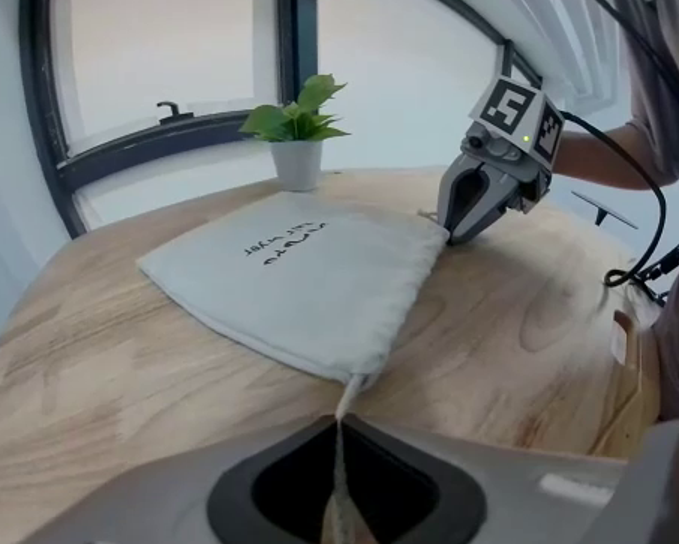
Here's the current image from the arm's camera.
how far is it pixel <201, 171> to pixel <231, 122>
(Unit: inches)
roughly 8.1 inches

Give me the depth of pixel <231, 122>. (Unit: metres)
Somewhere near 0.692 metres.

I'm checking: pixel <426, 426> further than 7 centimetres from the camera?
Yes.

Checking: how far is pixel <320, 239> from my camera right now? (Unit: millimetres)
Maybe 245 millimetres.

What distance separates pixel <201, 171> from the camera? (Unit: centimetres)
Approximately 72.5 centimetres.

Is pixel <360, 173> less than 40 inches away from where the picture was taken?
Yes.

